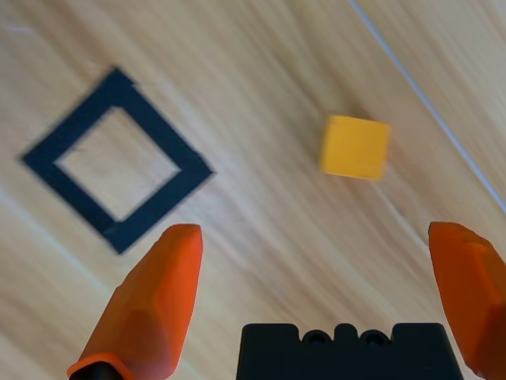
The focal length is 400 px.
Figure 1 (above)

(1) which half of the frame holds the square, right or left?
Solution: Left.
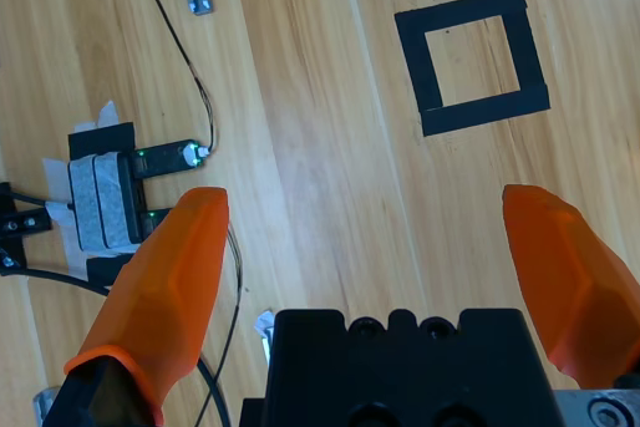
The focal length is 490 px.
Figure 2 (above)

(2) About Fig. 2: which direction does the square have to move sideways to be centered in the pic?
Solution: Left.
